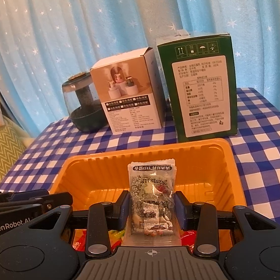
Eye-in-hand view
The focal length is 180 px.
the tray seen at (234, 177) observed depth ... 19.5 centimeters
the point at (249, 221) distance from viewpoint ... 7.1 centimeters
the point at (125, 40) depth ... 67.3 centimeters
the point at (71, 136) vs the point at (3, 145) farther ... the point at (3, 145)
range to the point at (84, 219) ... 8.4 centimeters
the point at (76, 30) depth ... 65.2 centimeters
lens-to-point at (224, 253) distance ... 5.1 centimeters
